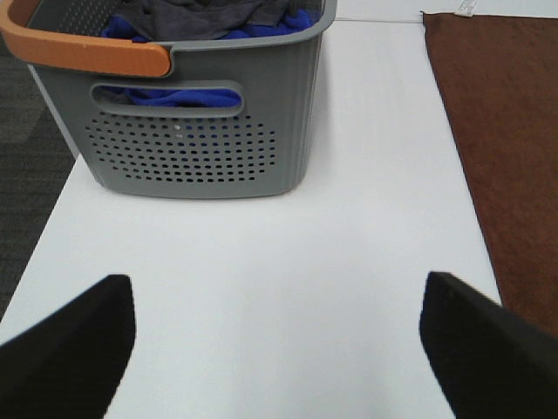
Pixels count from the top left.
Tell me the distance from the camera to the orange handle. I need it in cm. -> About 30.5 centimeters from the camera.
Estimate how far pixel [425, 304] lies from pixel [150, 381] in the physical scene. I need it in cm. -> That's roughly 29.0 centimeters.
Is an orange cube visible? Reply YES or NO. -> NO
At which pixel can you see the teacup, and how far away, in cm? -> No teacup in view, so I can't say.
